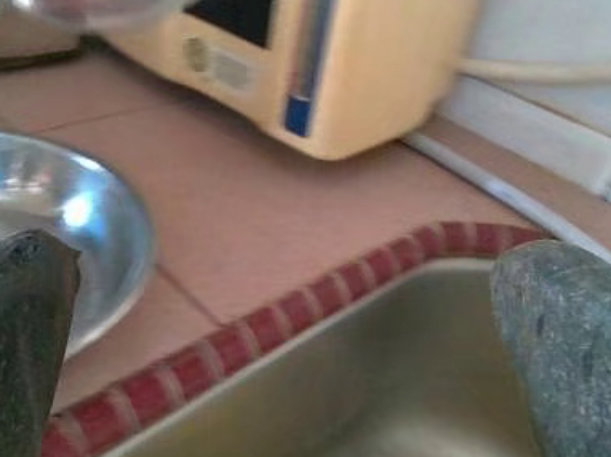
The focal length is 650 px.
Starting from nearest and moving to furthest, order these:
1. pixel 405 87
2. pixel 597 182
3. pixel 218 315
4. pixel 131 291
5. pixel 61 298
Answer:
pixel 61 298 < pixel 131 291 < pixel 218 315 < pixel 405 87 < pixel 597 182

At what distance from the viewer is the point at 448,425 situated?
15.10 inches

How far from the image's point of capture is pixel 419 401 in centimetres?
37.6

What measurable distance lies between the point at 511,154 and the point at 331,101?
0.538 feet

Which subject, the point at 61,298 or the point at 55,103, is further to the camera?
the point at 55,103

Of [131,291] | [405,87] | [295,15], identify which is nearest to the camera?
[131,291]

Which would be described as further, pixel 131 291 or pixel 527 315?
pixel 131 291

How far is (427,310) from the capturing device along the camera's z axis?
13.31 inches

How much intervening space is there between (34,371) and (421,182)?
0.318m

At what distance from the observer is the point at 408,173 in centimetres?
38.0

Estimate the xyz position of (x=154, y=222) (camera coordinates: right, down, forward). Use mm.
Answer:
(-72, -3, 298)

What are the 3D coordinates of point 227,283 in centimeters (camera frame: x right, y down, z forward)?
(-3.4, 2.4, 27.5)

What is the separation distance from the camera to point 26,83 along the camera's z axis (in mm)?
384

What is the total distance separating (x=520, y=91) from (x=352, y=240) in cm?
17.3

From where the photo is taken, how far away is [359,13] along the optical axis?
291mm

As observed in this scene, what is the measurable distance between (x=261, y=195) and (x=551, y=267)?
252 mm

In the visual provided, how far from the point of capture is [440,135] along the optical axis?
0.426 metres

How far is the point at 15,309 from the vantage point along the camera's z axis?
0.234ft

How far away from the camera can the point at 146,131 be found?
1.193ft

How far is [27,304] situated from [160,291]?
0.623 ft

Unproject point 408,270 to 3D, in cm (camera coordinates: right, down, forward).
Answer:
(5.0, 2.1, 32.1)

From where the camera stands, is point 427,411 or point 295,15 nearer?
point 295,15
